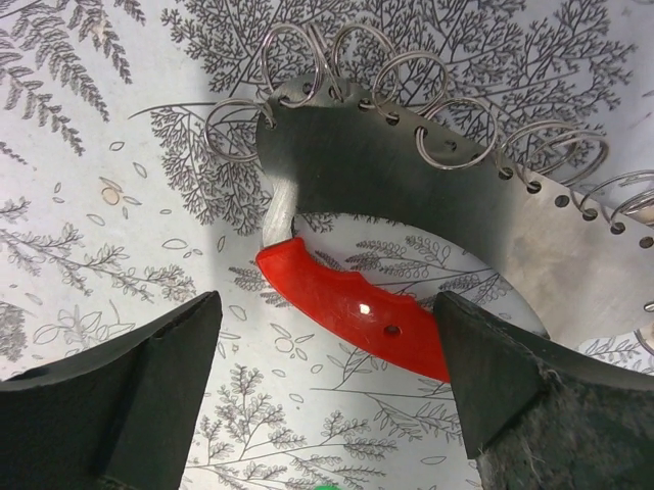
**Question:** If something is placed just left of the grey metal strip in the picture, is it on the side of the grey metal strip that faces the red curved tag at [378, 321]?
**Answer:** yes

**Question:** In pixel coordinates, is x of the grey metal strip minus x of the red curved tag at [378, 321] negative or positive?
**Answer:** positive

